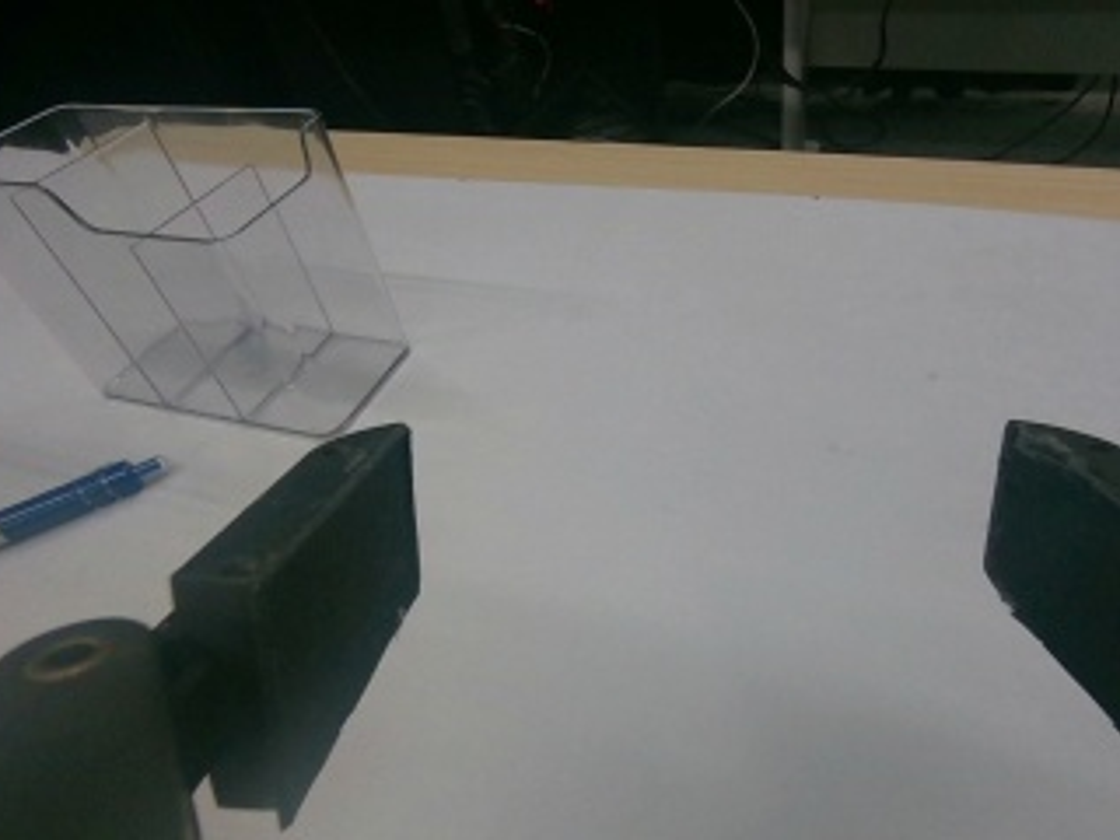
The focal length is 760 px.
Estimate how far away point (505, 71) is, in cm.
186.1
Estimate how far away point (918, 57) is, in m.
1.464
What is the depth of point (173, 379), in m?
0.292
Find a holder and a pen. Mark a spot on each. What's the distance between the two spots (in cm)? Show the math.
Holder: pixel (190, 264), depth ~ 23.4 cm
Pen: pixel (12, 516), depth ~ 26.1 cm
Offset in the image plane ~ 11.3 cm
Depth offset = 26.1 - 23.4 = 2.7 cm
Total distance = sqrt(offset in the image plane**2 + depth offset**2) = sqrt(11.3**2 + 2.7**2) = 11.6 cm
